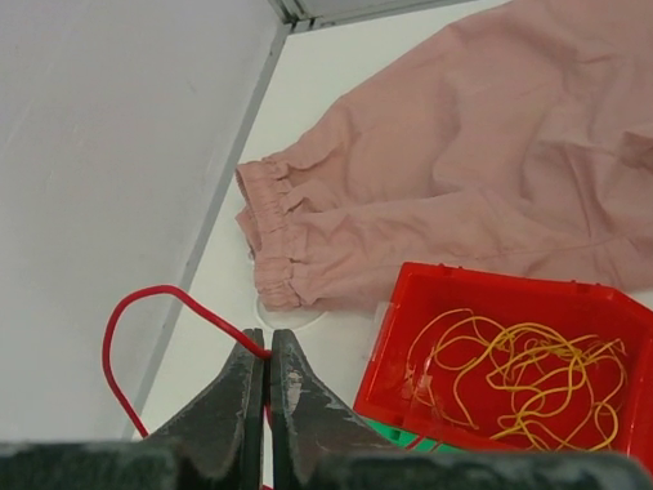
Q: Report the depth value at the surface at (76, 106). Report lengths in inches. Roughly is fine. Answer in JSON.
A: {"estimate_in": 20}
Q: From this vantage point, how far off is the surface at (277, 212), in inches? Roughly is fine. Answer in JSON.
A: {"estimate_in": 22}
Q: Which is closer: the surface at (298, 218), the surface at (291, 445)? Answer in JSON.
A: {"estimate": "surface at (291, 445)"}
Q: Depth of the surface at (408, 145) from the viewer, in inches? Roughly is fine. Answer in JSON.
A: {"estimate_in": 22}
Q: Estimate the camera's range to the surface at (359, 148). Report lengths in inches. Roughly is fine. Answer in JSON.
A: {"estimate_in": 22}
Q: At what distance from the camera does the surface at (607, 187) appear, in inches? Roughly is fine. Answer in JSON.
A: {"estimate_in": 17}
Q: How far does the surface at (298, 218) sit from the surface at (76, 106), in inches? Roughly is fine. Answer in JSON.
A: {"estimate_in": 9}
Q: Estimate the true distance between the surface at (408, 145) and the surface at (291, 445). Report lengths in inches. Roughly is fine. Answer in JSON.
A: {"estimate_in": 20}
